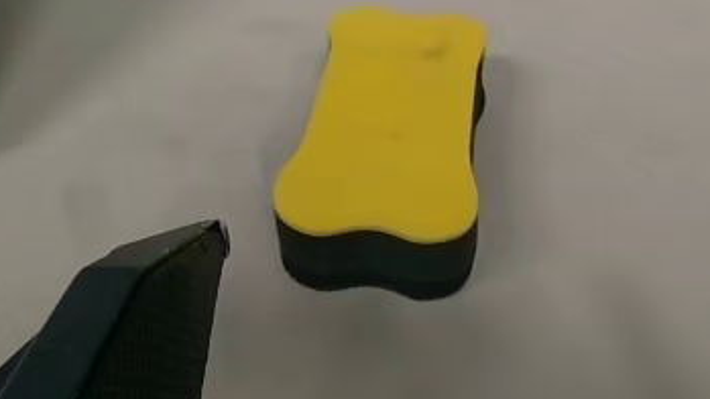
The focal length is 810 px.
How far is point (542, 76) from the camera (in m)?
0.184
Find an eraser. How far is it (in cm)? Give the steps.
Pixel: (383, 147)
Edges: (299, 146), (472, 160)
Size in the image = sqrt((472 - 299)**2 + (160 - 146)**2) = 174 px
Physical size ~ 3.2 cm
Distance from the camera = focal length * physical size / size in the image = 810 * 3.2 / 174 = 14.9 cm
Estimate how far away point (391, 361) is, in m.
0.141
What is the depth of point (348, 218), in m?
0.137
